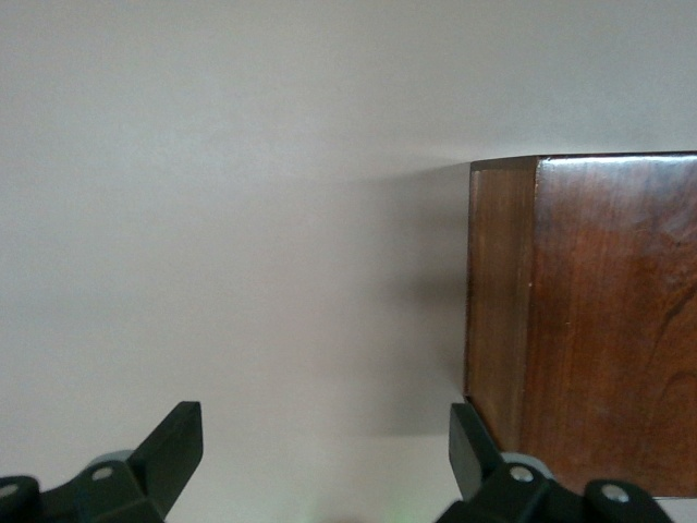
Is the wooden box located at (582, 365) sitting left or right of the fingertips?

Right

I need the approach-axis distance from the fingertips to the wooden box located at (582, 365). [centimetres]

~22.9 centimetres

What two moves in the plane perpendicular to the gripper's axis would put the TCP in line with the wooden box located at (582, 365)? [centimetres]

Right: 22.8 centimetres; down: 5.2 centimetres

